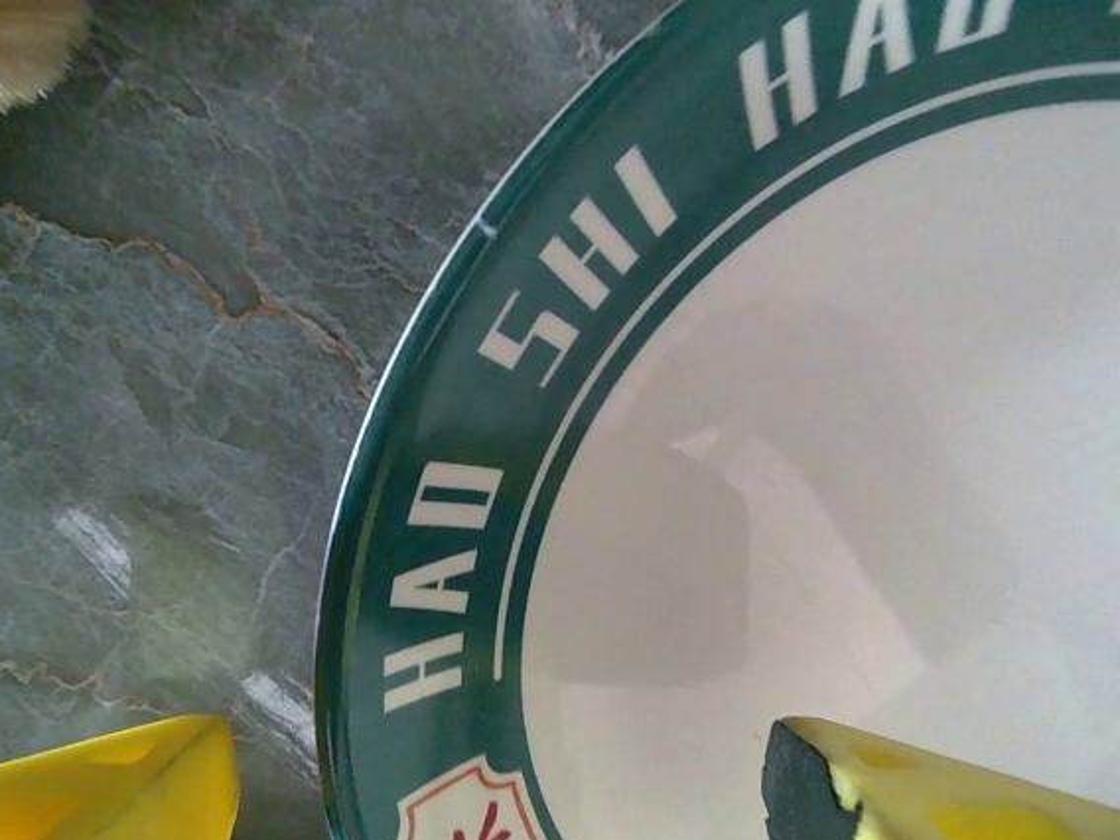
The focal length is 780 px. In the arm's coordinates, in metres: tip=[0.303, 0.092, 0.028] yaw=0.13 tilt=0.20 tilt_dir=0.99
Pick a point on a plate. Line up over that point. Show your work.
Plate: at (740, 442)
Where the gripper would land: (486, 746)
Offset right in the image ≈ 0.035 m
Offset up in the image ≈ 0.035 m
Image right, in the arm's axes = (cos(yaw), sin(yaw)) = (cos(0.13), sin(0.13)) = (0.992, 0.130)
Image up, in the arm's axes = (-sin(yaw), cos(yaw)) = (-0.130, 0.992)
Move = offset right * image right + offset up * image up = 0.035 * (0.992, 0.130) + 0.035 * (-0.130, 0.992) = (0.030, 0.039) m
Target = tip + move = (0.303, 0.092) + (0.030, 0.039) = (0.333, 0.131) m
Length of the move = sqrt(0.030^2 + 0.039^2) = 0.049 m
Lined up already (within 0.02 m)? 0.049 >= 0.02, so no
